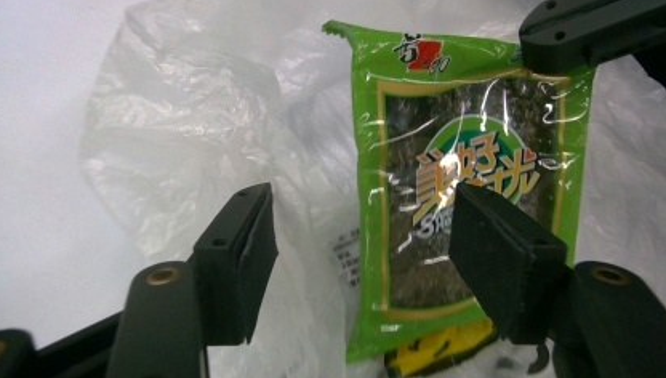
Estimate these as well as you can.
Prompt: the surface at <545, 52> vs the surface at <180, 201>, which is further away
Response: surface at <180, 201>

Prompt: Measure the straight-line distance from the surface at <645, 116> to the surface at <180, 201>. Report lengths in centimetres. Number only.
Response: 33.4

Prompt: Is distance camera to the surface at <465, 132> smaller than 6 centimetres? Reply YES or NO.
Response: NO

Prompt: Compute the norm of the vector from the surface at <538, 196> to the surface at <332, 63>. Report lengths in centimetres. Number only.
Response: 15.7

